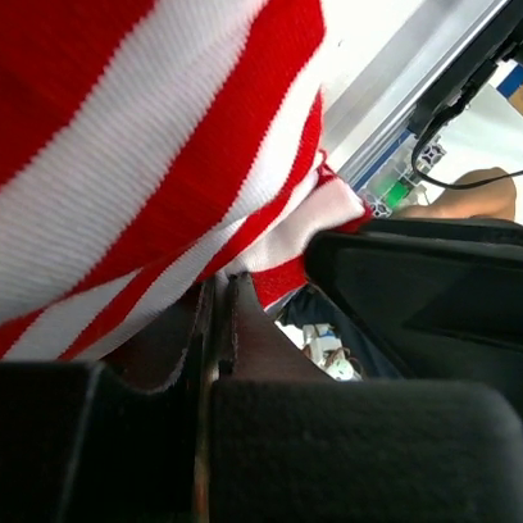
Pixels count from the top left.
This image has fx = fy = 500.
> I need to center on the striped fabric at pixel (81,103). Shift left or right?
Left
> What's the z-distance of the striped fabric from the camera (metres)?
0.06 m
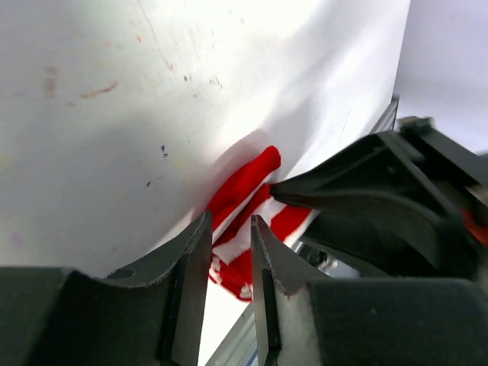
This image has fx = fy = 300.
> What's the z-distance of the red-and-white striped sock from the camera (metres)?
0.18 m
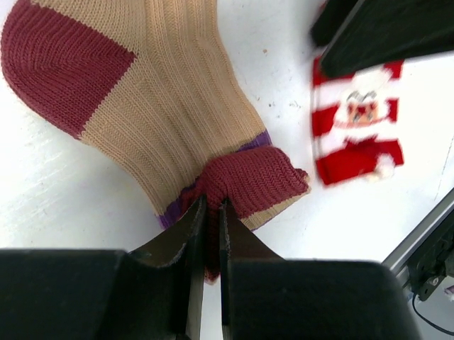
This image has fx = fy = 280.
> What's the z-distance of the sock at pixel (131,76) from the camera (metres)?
0.13 m
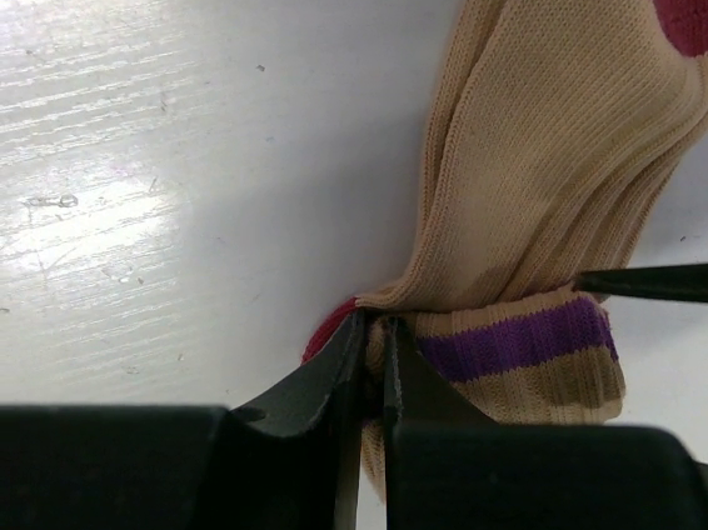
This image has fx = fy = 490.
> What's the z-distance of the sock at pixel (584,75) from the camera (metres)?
0.13 m
